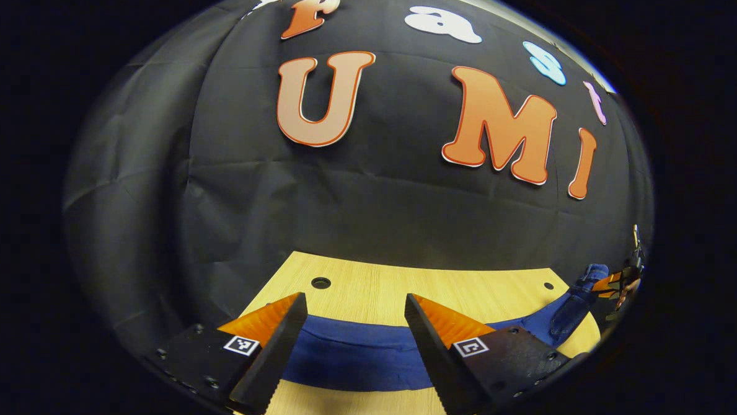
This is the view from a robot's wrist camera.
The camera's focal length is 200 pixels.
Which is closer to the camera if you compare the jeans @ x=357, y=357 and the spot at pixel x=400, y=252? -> the jeans @ x=357, y=357
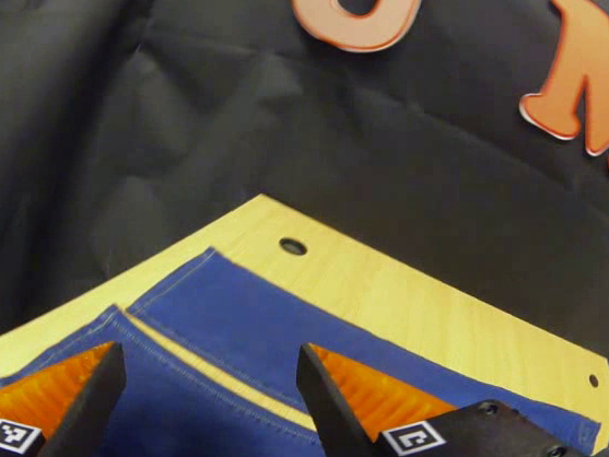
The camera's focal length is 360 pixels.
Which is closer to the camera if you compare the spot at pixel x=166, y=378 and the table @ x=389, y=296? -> the spot at pixel x=166, y=378
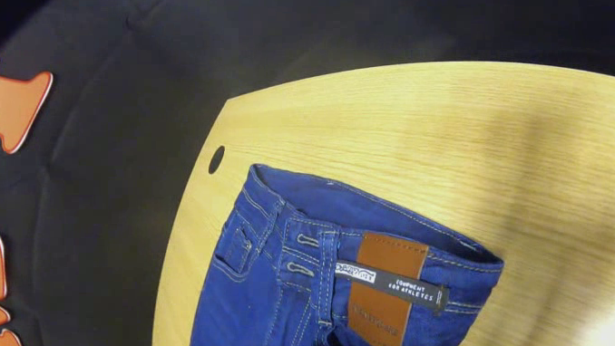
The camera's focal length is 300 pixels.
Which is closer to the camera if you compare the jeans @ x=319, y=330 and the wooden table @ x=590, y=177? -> the wooden table
